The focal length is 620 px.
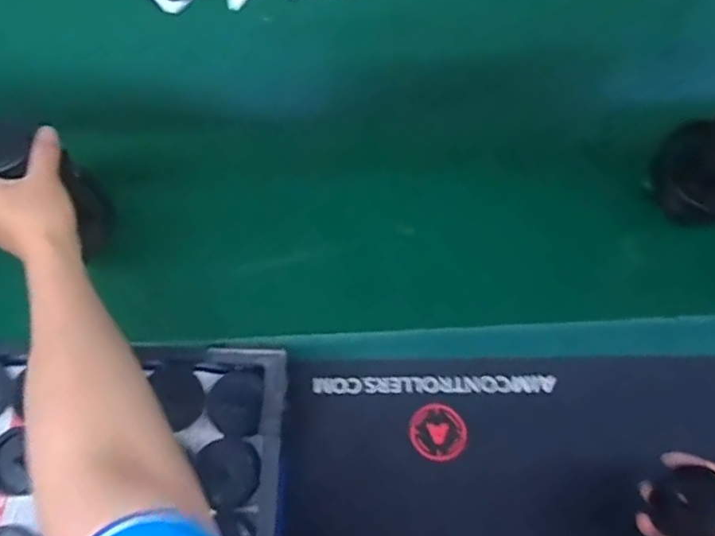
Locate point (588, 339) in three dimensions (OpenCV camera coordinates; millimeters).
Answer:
(214, 66, 594)

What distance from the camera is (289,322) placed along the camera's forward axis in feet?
2.561

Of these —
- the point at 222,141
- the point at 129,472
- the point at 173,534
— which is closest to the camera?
the point at 173,534

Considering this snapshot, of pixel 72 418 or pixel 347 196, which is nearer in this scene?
pixel 72 418

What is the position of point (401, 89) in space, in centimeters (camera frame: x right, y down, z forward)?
(5.4, -22.2, 76.9)

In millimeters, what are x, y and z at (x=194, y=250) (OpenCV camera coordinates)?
(-197, -21, 740)

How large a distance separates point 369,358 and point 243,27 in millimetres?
442

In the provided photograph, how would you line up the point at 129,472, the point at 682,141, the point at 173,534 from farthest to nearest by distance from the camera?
1. the point at 682,141
2. the point at 129,472
3. the point at 173,534

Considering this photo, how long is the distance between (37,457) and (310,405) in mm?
277

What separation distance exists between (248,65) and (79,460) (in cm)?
55.4

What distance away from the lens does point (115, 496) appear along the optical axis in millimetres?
303

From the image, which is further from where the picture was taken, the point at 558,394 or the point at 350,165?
the point at 350,165

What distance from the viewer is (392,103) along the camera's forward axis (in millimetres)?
774

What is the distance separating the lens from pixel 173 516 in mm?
269

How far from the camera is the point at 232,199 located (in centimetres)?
76.2

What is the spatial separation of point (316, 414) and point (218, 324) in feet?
0.748

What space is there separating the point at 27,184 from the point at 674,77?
2.317ft

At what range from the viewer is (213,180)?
0.751 m

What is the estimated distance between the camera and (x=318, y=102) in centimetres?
77.0

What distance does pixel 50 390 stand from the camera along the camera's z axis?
34.4 centimetres

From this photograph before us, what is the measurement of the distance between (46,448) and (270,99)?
532 mm

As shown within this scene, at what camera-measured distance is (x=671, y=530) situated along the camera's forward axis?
0.429 meters

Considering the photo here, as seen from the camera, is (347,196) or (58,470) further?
(347,196)
